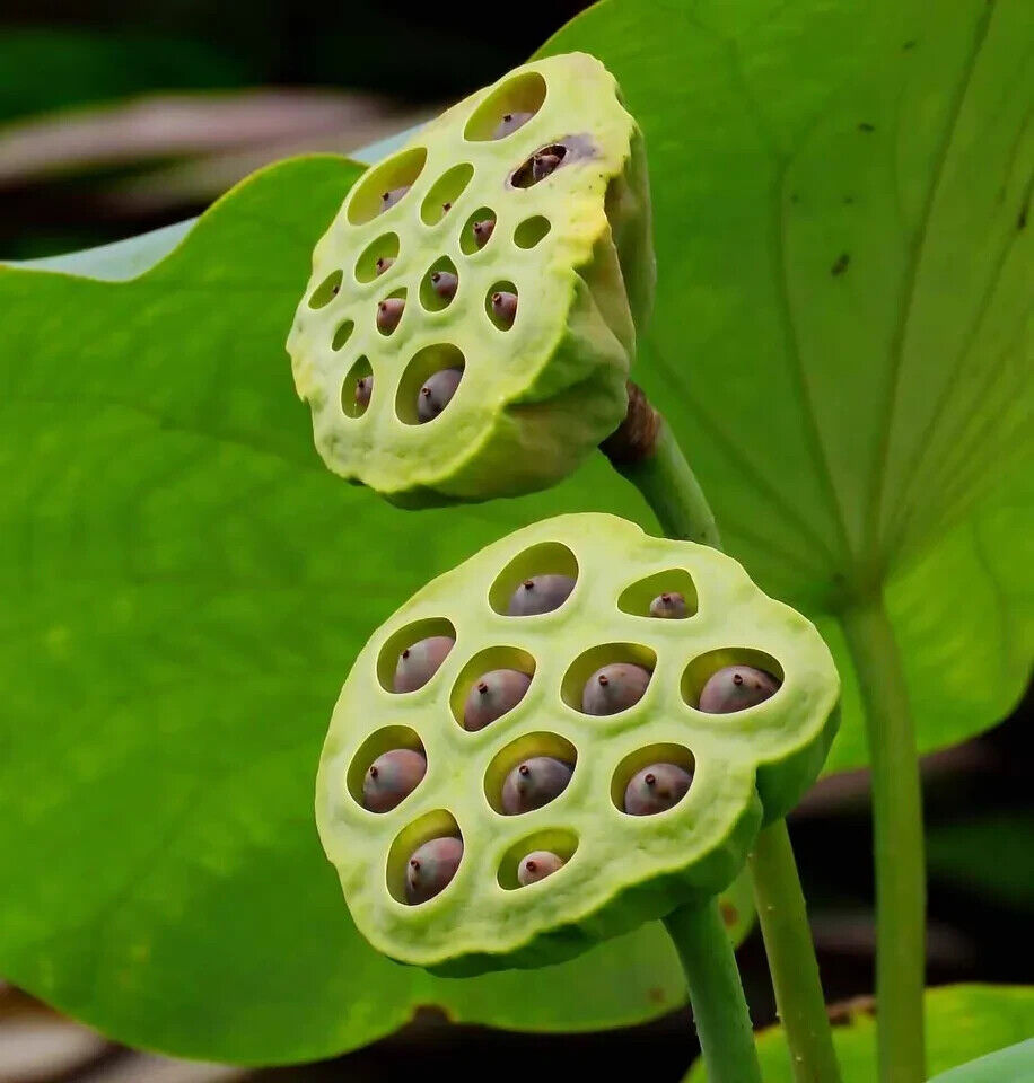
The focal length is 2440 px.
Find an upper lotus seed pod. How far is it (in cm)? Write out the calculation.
Pixel: (488, 256)
Edge pixels: (390, 500), (596, 60)
Span in pixels = sqrt((596 - 390)^2 + (500 - 60)^2) = 486 px
True span ≈ 9.0 cm
Distance = focal length * true span / span in pixels = 2440 * 9.0 / 486 = 45.2 cm
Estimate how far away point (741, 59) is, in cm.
57.6
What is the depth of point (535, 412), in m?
0.43
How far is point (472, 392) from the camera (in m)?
0.44
